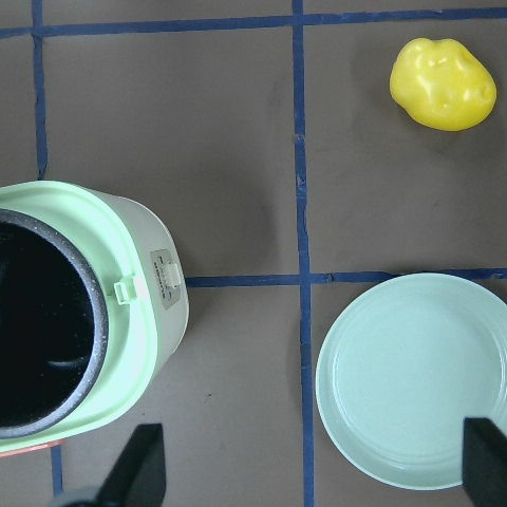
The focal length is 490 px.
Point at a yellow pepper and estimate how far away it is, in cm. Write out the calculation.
Location: (438, 81)
Edge pixels: (403, 47), (478, 122)
Apparent span = √((478 - 403)² + (122 - 47)²) = 106 px
Physical span ≈ 9.0 cm
Depth = focal length · physical span / apparent span = 490 · 9.0 / 106 = 41.6 cm
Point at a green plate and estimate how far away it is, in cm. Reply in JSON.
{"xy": [427, 353], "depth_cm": 46.2}
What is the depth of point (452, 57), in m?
0.404
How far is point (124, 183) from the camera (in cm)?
46.5
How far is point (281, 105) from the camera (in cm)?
45.8
